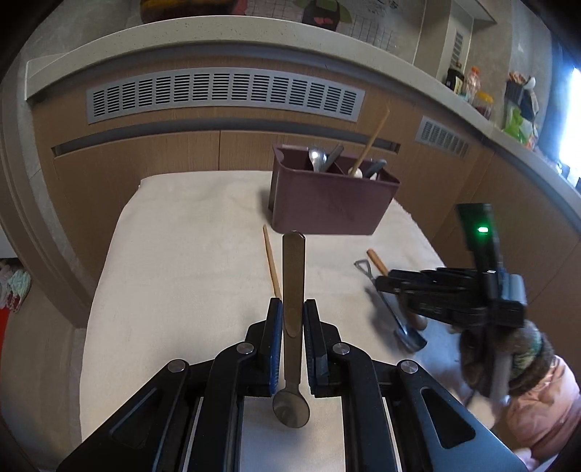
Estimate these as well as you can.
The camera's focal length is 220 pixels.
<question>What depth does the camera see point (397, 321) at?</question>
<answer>24.6 cm</answer>
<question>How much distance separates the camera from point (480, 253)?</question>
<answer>13.2 cm</answer>
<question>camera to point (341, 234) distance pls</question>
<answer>34.9 cm</answer>
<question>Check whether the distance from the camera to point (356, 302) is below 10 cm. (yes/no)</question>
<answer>no</answer>
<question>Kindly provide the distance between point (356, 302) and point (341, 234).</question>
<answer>12.6 cm</answer>
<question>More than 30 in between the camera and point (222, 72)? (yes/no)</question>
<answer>no</answer>
